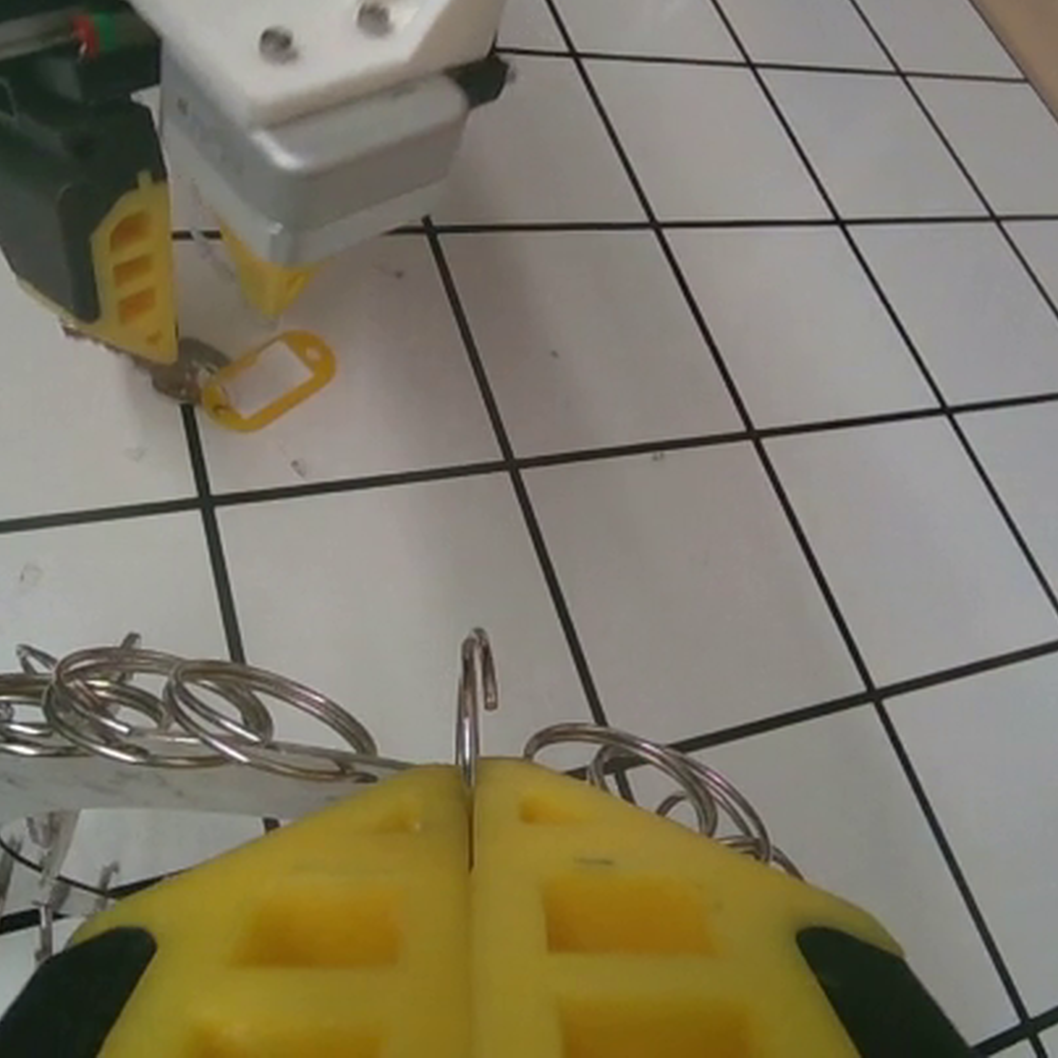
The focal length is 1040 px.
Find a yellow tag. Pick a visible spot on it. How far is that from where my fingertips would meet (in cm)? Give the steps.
Where the fingertips would meet: at (472, 822), depth ≈ 9.3 cm
Yellow tag: at (237, 396), depth ≈ 32.0 cm
Ahead = object depth - fingertip depth = 32.0 - 9.3 = 22.7 cm
Right of the fingertips ≈ -6.8 cm
Down from the fingertips ≈ -4.8 cm
Total distance = √(ahead² + right² + down²) = √(22.7² + (-6.8)² + (-4.8)²) = 24.2 cm
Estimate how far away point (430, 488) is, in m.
0.326
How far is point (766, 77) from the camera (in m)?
0.503
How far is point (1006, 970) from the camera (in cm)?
30.2
